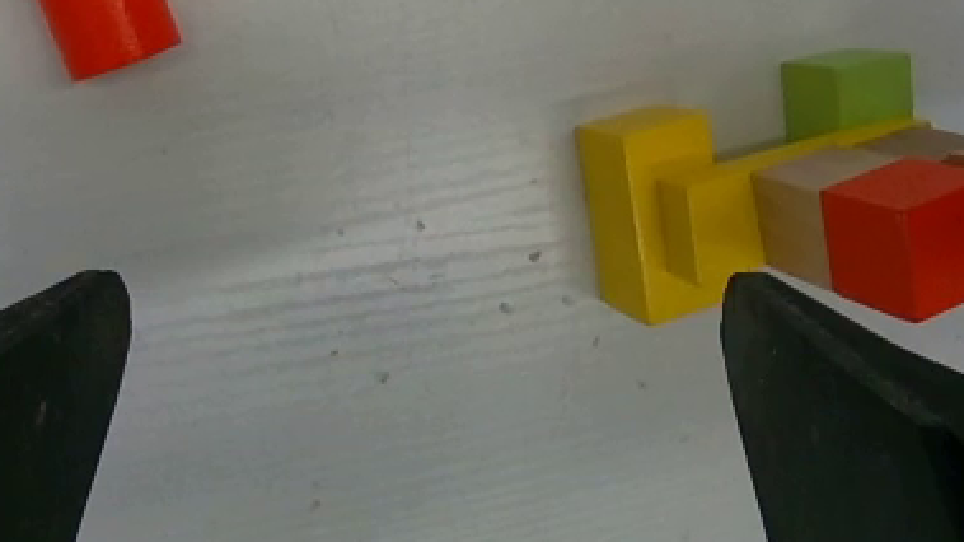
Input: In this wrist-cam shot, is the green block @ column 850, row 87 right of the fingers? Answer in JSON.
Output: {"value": true}
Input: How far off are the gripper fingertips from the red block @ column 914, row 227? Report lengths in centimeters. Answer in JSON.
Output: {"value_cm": 11.1}
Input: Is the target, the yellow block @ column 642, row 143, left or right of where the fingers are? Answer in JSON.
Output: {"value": "right"}
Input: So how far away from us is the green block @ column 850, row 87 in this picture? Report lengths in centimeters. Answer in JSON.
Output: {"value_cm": 26.3}
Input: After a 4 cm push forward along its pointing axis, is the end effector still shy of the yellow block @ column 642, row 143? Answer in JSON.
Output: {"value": true}
